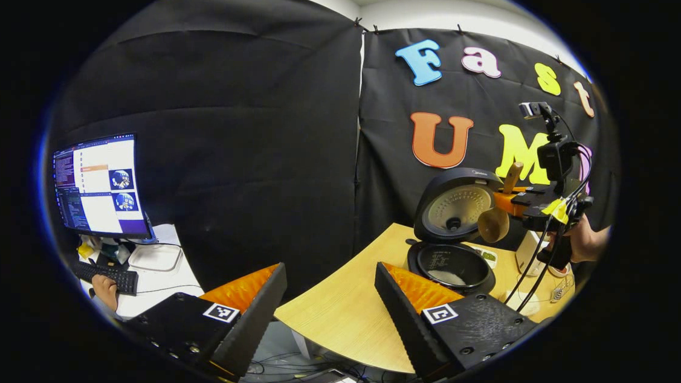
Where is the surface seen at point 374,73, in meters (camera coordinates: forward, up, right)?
(0.927, 0.789, 0.208)

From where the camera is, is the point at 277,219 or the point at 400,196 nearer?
the point at 277,219

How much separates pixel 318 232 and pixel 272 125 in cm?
66.1

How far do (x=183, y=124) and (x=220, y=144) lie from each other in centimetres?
18.0

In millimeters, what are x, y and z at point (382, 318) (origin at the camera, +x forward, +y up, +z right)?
(352, -341, 99)

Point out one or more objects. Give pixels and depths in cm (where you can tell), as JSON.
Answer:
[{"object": "wooden spoon", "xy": [493, 225]}, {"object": "monitor", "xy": [101, 185]}, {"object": "divided dish", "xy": [485, 257]}, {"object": "white toaster", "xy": [525, 252]}, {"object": "black rice cooker", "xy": [451, 263], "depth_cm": 44.1}, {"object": "wooden table", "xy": [339, 318], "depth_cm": 35.3}]

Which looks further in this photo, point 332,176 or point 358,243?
point 358,243

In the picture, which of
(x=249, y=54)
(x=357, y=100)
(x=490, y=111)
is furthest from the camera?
(x=357, y=100)

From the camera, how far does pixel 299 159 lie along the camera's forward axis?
0.849 metres

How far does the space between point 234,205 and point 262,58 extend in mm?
718

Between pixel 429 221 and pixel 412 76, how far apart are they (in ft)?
3.021

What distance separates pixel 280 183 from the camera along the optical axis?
820 mm

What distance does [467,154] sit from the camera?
2.568 ft

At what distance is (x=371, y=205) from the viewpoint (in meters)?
1.080

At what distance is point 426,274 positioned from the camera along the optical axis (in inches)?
12.96

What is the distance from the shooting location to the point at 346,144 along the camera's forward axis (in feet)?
3.293

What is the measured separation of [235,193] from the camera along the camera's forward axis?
0.697m

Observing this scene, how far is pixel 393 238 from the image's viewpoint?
75.1cm
